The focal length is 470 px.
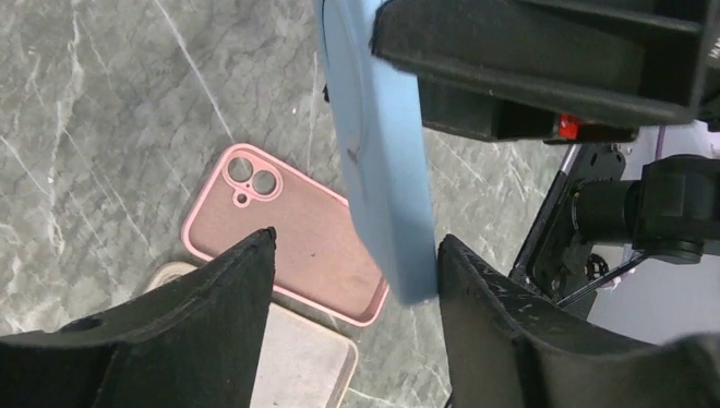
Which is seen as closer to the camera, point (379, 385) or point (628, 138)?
point (628, 138)

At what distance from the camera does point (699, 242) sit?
36.4 centimetres

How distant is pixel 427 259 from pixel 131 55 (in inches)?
9.01

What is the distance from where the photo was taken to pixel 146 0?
0.276m

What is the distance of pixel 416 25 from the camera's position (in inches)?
4.29

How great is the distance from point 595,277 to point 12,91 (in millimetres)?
512

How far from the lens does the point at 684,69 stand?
11.2 centimetres

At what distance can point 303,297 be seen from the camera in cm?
32.2

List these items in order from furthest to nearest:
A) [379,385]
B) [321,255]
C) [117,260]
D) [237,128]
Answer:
[379,385]
[321,255]
[237,128]
[117,260]

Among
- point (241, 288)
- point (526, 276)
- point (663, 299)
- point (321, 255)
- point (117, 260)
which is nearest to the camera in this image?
point (241, 288)

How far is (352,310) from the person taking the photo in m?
0.344

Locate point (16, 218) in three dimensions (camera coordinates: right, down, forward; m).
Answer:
(-0.175, 0.007, 0.244)

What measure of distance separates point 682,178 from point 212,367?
0.405m

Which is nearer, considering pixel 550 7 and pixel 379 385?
pixel 550 7

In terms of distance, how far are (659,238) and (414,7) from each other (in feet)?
1.211

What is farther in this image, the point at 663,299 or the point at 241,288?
the point at 663,299

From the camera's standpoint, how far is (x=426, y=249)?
131mm

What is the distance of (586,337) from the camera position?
0.069m

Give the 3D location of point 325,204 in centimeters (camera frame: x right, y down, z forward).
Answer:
(-2.4, 0.0, 33.4)

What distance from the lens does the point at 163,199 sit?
28.0 centimetres

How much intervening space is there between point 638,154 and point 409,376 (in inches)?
14.32

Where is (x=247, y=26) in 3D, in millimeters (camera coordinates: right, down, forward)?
(-74, -117, 308)

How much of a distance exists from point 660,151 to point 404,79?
1.564 ft
